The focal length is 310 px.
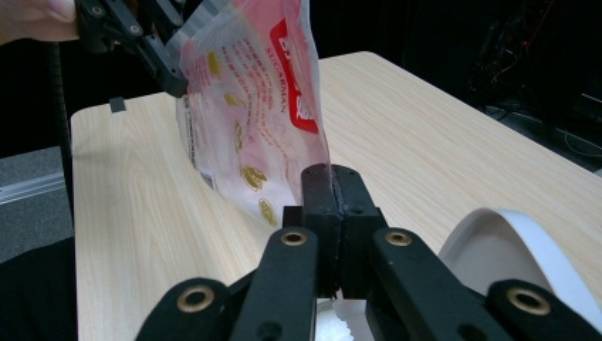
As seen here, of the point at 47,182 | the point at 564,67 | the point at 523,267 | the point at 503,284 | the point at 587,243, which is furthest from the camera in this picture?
the point at 564,67

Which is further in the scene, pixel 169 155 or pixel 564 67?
pixel 564 67

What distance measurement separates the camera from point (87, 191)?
14.15 inches

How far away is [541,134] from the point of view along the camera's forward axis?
153.0 centimetres

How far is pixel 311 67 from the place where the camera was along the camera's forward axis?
0.093 meters

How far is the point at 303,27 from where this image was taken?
9.0cm

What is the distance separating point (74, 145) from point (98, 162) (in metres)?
0.059

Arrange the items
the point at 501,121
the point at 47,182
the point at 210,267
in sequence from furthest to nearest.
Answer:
the point at 501,121 → the point at 47,182 → the point at 210,267

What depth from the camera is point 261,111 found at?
0.459 ft

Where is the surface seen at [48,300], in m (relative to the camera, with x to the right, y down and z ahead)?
(-0.269, 0.140, 0.328)

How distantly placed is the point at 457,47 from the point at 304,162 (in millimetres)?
1537

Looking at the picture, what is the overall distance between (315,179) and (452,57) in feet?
5.159

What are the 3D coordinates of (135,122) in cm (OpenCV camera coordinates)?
(-24.8, -7.1, 46.2)

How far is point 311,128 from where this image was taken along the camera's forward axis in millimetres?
109

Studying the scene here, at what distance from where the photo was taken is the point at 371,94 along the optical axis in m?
0.550

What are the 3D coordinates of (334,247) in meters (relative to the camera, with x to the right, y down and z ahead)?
(0.009, 0.020, 0.080)

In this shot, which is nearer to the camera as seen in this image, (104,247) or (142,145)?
(104,247)

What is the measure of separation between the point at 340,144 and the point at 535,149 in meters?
0.286

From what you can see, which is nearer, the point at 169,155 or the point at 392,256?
the point at 392,256

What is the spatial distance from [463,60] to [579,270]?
1.335m

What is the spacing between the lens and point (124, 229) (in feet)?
1.051

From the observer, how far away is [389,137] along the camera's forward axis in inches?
17.91

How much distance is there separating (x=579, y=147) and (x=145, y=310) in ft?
6.263
